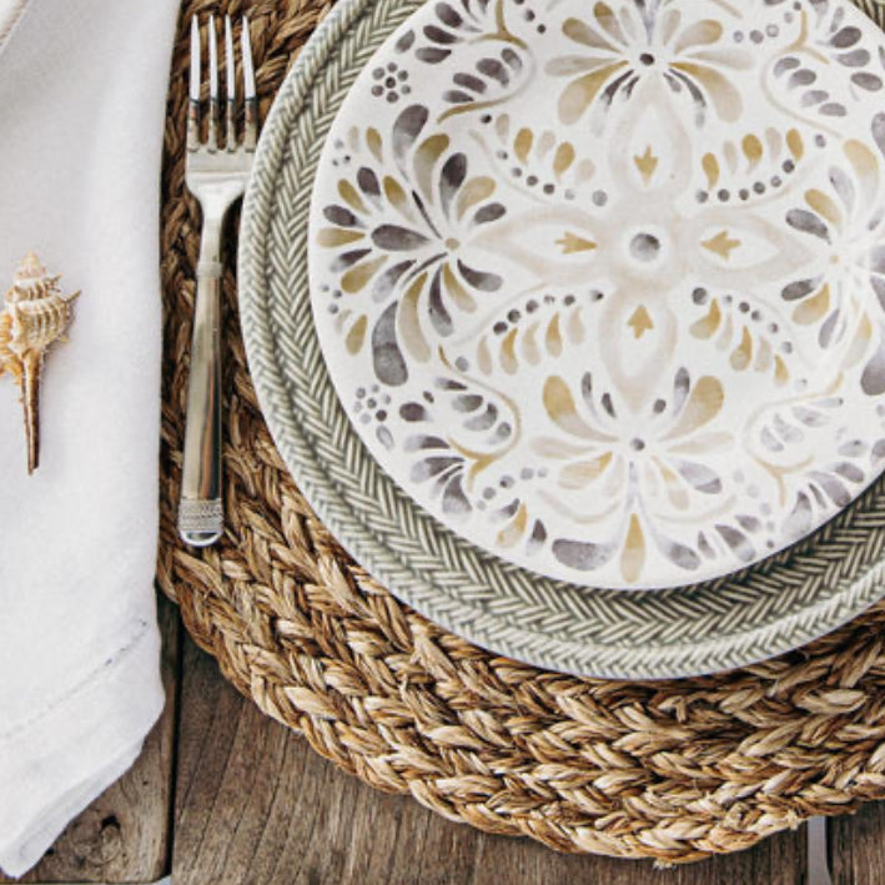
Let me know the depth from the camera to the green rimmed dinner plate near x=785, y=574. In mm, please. 670 mm
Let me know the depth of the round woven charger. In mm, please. 700 mm
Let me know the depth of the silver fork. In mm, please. 714 mm
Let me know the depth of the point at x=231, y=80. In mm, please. 715 mm
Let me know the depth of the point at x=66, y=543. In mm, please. 705 mm
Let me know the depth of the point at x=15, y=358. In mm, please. 706 mm
